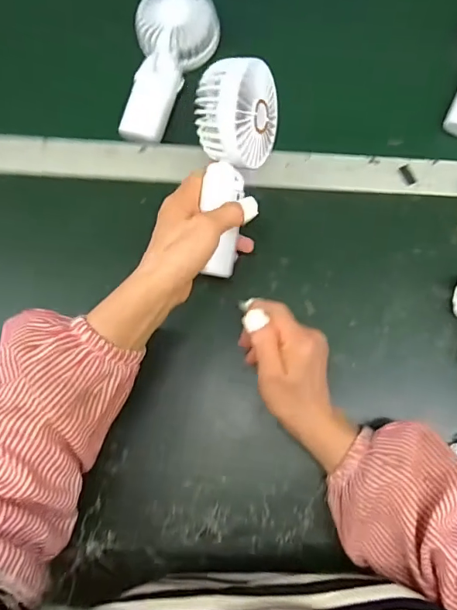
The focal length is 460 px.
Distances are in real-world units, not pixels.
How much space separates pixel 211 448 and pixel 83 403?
0.134 m

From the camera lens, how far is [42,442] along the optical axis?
327mm

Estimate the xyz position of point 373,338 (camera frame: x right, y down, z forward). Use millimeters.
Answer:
(138, 31, 421)

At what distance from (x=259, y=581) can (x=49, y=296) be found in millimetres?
336

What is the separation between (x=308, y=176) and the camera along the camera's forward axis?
463 mm

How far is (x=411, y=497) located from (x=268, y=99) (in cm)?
34.3

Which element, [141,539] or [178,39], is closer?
[141,539]

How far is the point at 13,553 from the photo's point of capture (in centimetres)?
30.6

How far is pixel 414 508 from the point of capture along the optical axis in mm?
316

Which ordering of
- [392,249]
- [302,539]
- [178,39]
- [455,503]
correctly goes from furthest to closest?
[178,39] > [392,249] > [302,539] > [455,503]

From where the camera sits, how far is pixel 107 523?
1.362 ft

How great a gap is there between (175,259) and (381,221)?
22.8cm

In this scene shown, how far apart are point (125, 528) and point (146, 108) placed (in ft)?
1.377

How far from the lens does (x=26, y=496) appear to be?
319 millimetres

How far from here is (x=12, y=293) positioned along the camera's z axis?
48.8 centimetres

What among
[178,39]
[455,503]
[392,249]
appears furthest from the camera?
[178,39]

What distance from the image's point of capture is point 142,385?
1.429ft

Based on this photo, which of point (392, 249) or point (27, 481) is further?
point (392, 249)

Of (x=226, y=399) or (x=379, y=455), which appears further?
(x=226, y=399)

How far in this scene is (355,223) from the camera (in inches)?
17.73

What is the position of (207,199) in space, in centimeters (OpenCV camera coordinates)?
(-1.6, -8.8, 38.6)

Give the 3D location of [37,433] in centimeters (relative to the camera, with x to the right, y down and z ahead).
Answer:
(-12.6, 8.6, 32.5)

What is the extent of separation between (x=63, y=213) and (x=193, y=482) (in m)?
0.297
